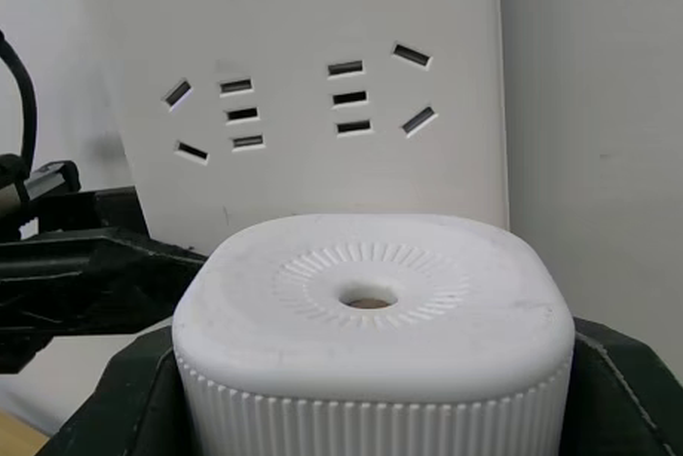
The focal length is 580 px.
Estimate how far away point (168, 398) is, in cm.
7.6
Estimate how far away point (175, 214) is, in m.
0.137
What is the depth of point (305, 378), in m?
0.067
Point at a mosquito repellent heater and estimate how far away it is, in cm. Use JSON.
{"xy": [370, 392], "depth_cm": 6.6}
